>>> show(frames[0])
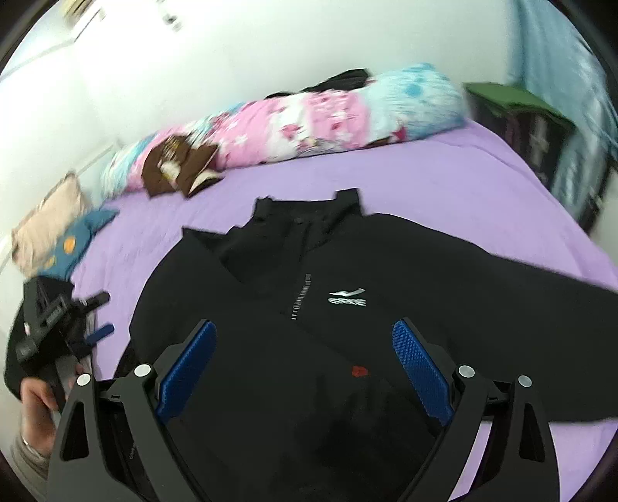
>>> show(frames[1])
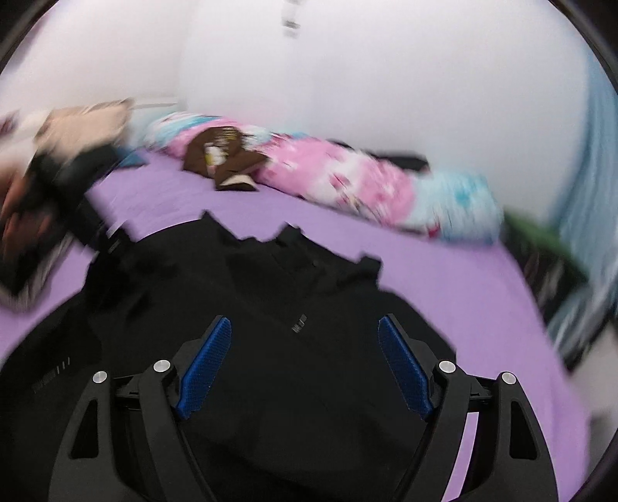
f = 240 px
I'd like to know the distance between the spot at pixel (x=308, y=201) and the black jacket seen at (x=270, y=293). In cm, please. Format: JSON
{"result_cm": 51.3}
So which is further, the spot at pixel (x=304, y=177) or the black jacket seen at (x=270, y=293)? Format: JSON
{"result": "spot at pixel (x=304, y=177)"}
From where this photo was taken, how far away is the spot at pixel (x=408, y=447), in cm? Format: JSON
{"result_cm": 18.0}
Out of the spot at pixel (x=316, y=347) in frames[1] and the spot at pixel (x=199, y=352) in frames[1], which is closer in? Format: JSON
{"result": "spot at pixel (x=199, y=352) in frames[1]"}
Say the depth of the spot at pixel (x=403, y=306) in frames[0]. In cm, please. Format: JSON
{"result_cm": 29.3}
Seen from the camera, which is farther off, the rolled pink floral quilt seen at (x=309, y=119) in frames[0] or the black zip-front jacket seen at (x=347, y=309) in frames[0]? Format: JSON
{"result": "rolled pink floral quilt"}
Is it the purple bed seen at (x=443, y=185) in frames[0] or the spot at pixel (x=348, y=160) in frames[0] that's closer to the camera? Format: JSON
{"result": "purple bed seen at (x=443, y=185) in frames[0]"}
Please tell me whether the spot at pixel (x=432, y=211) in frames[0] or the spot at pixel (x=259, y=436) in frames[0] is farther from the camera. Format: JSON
{"result": "spot at pixel (x=432, y=211) in frames[0]"}
